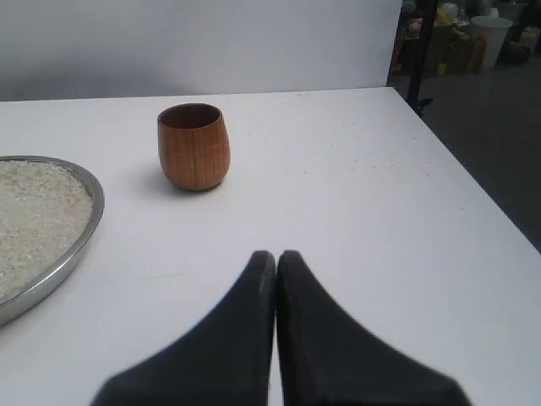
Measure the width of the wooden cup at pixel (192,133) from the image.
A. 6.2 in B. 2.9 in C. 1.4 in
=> B
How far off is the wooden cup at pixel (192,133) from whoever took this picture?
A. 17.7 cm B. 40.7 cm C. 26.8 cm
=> B
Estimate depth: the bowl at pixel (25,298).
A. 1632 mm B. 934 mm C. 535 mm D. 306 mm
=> D
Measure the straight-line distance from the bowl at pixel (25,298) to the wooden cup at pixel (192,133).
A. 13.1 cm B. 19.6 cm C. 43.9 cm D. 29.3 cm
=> B
